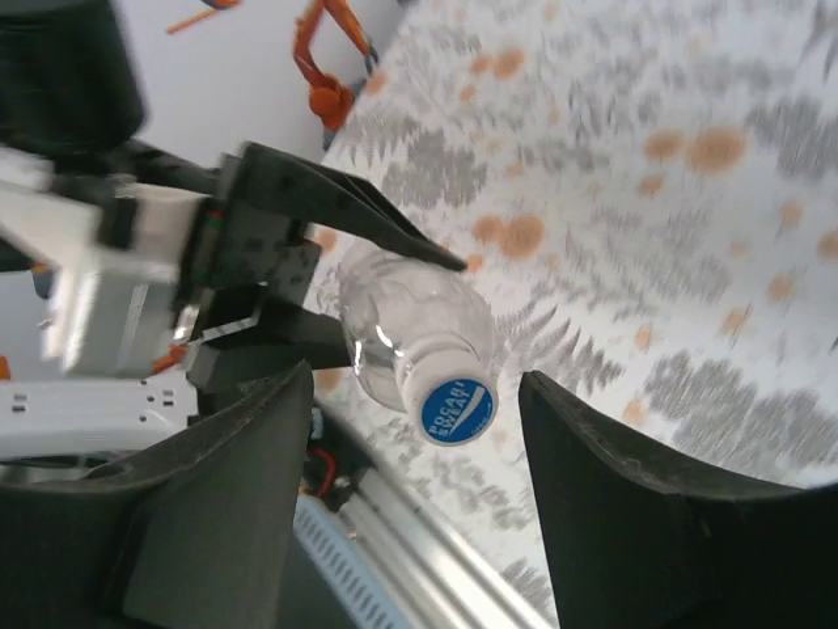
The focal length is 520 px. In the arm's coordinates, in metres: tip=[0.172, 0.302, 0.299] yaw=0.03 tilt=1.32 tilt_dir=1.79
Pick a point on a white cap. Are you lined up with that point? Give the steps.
White cap: pixel (453, 406)
Going straight down, the gripper lands at: (454, 392)
Error right in the image ~ -0.003 m
Error up in the image ~ -0.004 m
Image right, in the arm's axes = (cos(yaw), sin(yaw)) = (cos(0.03), sin(0.03)) = (1.000, 0.030)
Image up, in the arm's axes = (-sin(yaw), cos(yaw)) = (-0.030, 1.000)
Move = error right * image right + error up * image up = -0.003 * (1.000, 0.030) + (-0.004) * (-0.030, 1.000) = (-0.003, -0.004) m
New position = tip + move = (0.172, 0.302) + (-0.003, -0.004) = (0.169, 0.298) m
Length of the move = sqrt((-0.003)**2 + (-0.004)**2) = 0.005 m
Lined up (within 0.02 m)? 0.005 < 0.02, so yes
